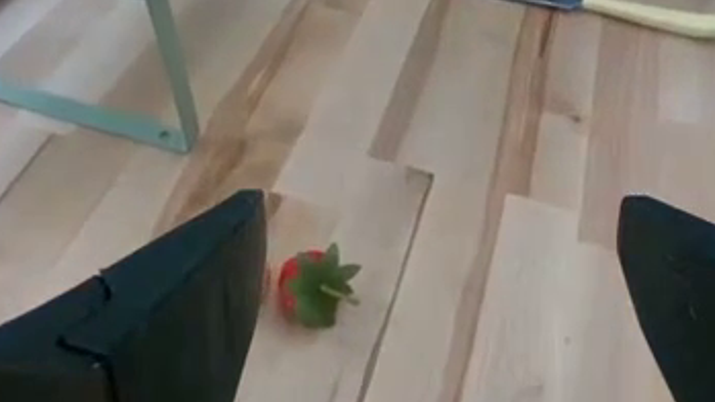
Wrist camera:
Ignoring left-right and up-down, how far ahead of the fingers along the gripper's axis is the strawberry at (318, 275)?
17.4 centimeters
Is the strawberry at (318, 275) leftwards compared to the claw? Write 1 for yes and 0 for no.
1
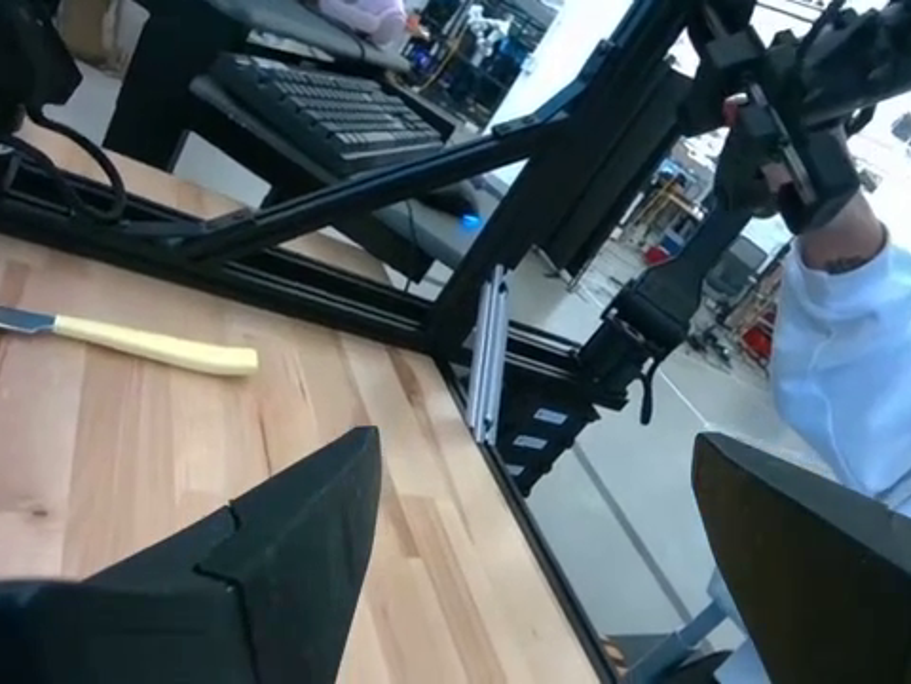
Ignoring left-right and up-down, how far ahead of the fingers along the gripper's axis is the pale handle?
24.3 centimeters
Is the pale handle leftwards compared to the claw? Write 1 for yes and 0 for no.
1
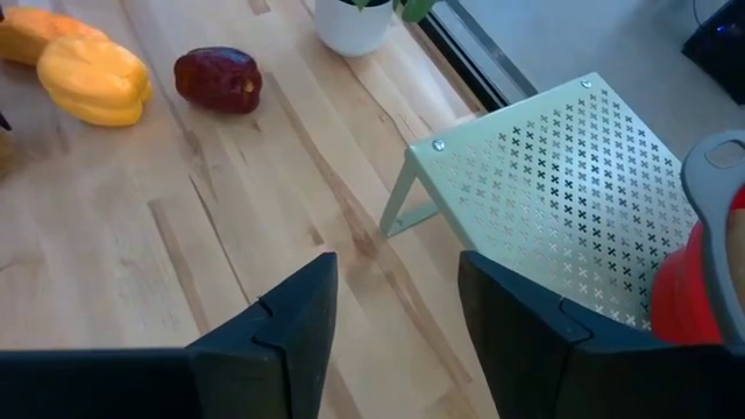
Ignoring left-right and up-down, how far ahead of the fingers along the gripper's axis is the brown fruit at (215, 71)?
29.6 centimeters
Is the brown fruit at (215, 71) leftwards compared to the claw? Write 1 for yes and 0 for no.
1
